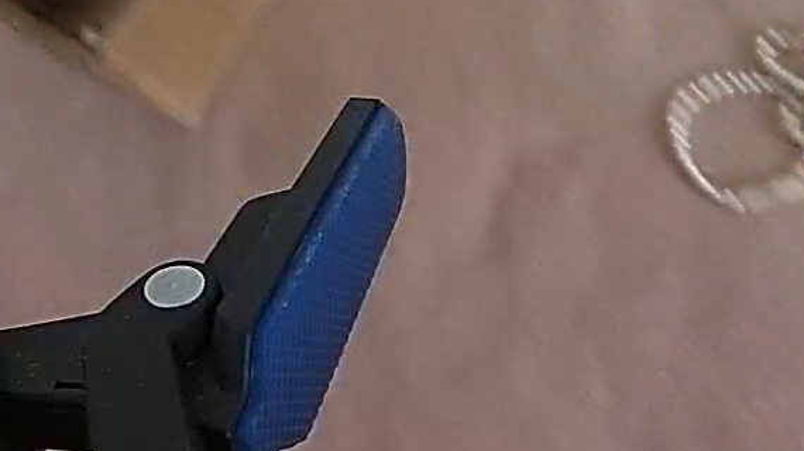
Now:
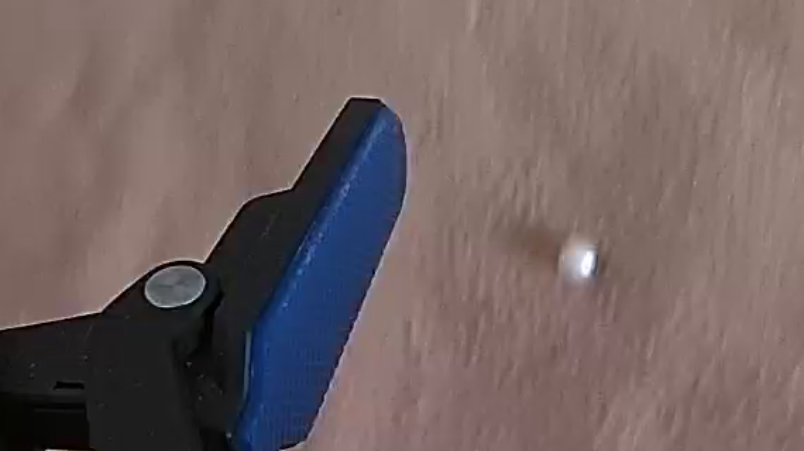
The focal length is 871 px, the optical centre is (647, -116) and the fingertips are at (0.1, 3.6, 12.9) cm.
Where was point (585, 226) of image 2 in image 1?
out of view
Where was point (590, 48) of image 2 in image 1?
[711, 435]
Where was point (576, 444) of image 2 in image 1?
out of view
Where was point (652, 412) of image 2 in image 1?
out of view
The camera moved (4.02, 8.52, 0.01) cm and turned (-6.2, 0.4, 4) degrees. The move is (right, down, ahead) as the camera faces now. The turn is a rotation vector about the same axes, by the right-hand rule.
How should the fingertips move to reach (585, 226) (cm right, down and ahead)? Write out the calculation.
Match in image 1: out of view, so can't triangulate
Estimated depth ≈ 19.1 cm
Right of the camera ≈ -1.5 cm
Down from the camera ≈ 8.0 cm
From the fingertips = (right, down, depth) − fingertips = (-1.5, 8.0, 19.1) − (0.1, 3.6, 12.9) = (-1.6, 4.4, 6.2) cm
Would closing now pinch that exact spot? no
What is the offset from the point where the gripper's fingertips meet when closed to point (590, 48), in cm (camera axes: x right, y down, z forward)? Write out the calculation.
Match in image 1: (711, 435)
Lens distortion: too large to triangulate
Estimated depth ≈ 21.3 cm
Right of the camera = (x − centre x) × depth / focal length = (590 − 647) × 21.3 / 871 = -1.4 cm
Down from the camera = (y − centre y) × depth / focal length = (48 − (-116)) × 21.3 / 871 = 4.0 cm
From the fingertips = (right, down, depth) − fingertips = (-1.4, 4.0, 21.3) − (0.1, 3.6, 12.9) = (-1.5, 0.4, 8.4) cm
Would closing now pinch that exact spot? no
